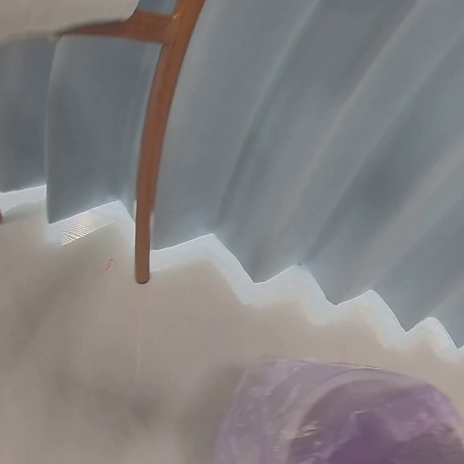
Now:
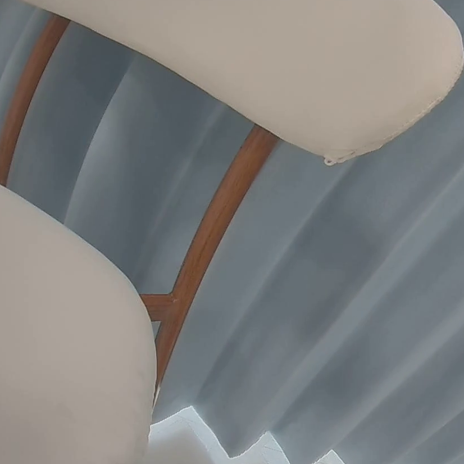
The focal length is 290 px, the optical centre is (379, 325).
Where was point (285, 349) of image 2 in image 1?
[311, 119]
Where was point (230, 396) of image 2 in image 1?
[250, 204]
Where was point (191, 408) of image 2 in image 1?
[209, 234]
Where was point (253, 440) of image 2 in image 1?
[281, 266]
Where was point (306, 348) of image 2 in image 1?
[337, 108]
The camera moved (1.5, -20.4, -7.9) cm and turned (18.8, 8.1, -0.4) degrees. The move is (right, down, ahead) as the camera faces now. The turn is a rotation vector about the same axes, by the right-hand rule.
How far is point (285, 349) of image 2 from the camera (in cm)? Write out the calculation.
In image 1: (311, 119)
Lens distortion: too large to triangulate
Depth ≈ 48.4 cm
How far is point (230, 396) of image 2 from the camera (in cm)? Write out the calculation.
In image 1: (250, 204)
Lens distortion: too large to triangulate
Depth ≈ 54.6 cm
